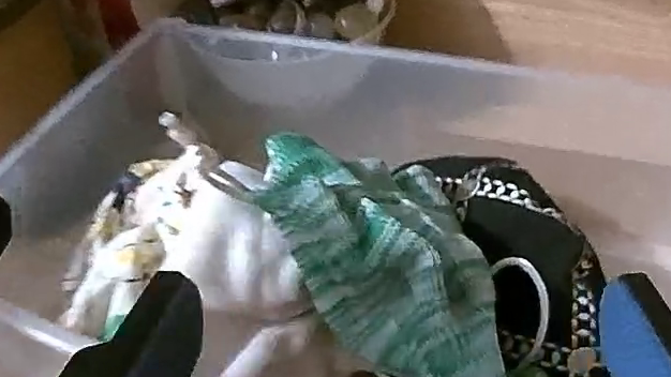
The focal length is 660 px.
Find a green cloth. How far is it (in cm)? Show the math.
Location: (394, 277)
Edge pixels: (338, 337), (479, 250)
Apparent span = sqrt((479 - 338)^2 + (337 - 250)^2) = 166 px
Actual span ≈ 4.2 cm
Depth = focal length * actual span / apparent span = 660 * 4.2 / 166 = 16.7 cm
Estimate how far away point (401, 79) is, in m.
0.255
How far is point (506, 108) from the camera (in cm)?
24.7
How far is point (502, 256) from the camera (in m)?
0.202
